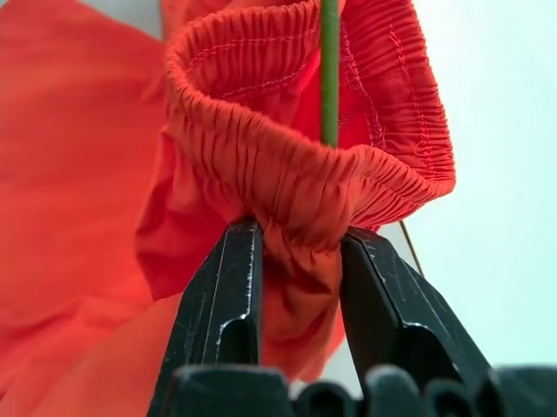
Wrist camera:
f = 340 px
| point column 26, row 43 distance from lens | 0.222 m. |
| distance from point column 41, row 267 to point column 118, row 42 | 0.168 m. |
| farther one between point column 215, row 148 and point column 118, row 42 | Point column 118, row 42. |
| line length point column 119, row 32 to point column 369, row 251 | 0.257 m. |
